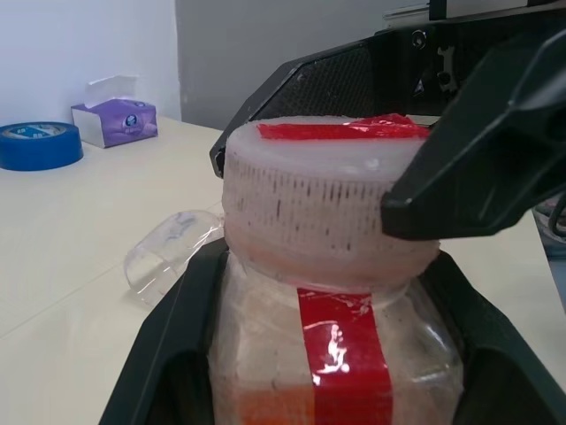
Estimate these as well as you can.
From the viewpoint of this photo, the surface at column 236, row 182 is 0.061 m away.
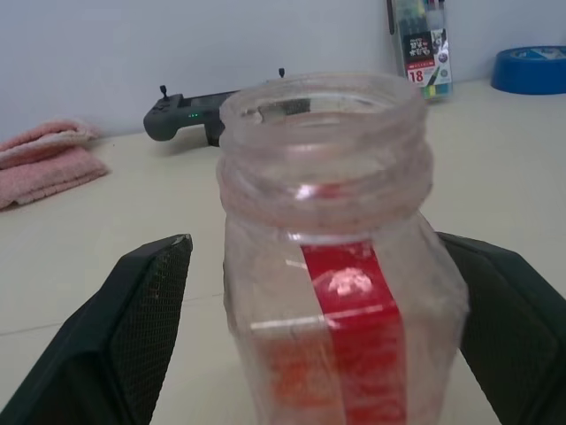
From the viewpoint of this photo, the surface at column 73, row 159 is 0.442 m away.
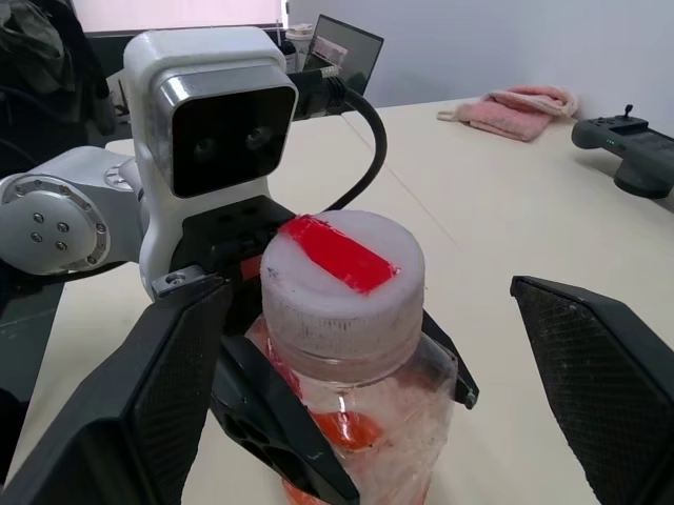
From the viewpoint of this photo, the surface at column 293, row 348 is 0.101 m away.
